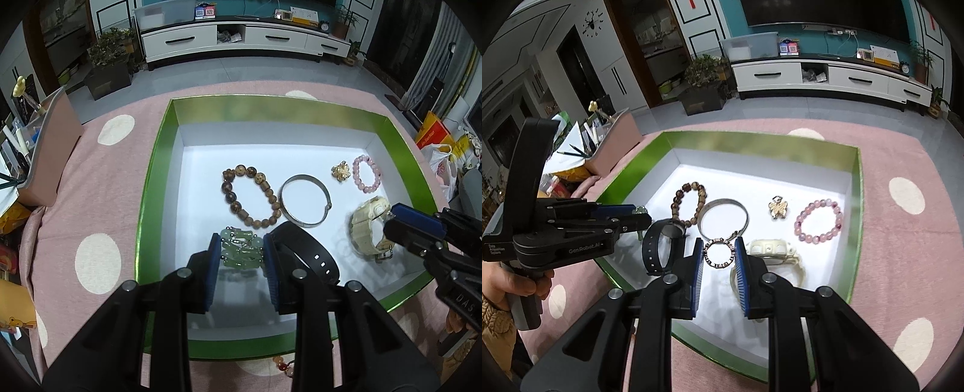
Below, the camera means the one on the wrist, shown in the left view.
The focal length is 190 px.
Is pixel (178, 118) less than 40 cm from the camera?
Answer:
Yes.
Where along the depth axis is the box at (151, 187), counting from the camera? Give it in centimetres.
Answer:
12 cm.
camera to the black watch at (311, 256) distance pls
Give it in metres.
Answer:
0.11 m.
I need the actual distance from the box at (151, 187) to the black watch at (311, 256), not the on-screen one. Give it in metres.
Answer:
0.12 m.
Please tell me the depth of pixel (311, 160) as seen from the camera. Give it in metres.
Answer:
0.22 m.
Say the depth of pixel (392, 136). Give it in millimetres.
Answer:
178 mm.
